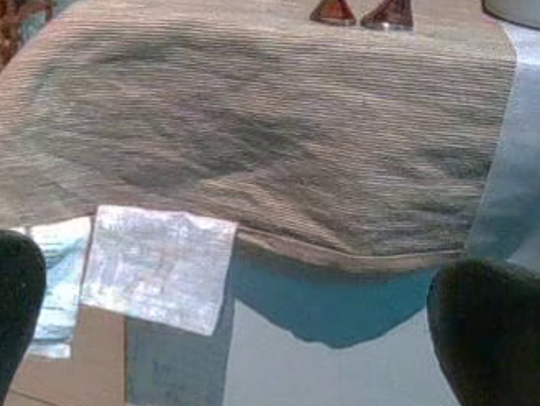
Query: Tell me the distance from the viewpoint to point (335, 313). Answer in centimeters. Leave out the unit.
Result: 34.5
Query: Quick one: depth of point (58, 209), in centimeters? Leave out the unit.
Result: 30.6
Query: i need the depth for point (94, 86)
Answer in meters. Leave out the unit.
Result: 0.287
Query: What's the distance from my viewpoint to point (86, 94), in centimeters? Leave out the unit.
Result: 28.8
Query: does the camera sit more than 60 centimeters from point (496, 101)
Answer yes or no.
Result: No.
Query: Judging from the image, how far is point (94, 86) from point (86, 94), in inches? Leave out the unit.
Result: 0.2
